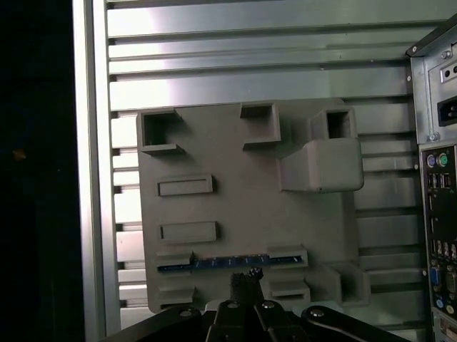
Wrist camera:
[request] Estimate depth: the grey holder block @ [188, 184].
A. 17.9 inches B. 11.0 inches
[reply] B
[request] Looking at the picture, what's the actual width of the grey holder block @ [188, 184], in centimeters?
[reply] 1.8 centimeters
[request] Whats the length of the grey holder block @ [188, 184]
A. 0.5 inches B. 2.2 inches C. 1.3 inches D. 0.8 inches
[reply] B
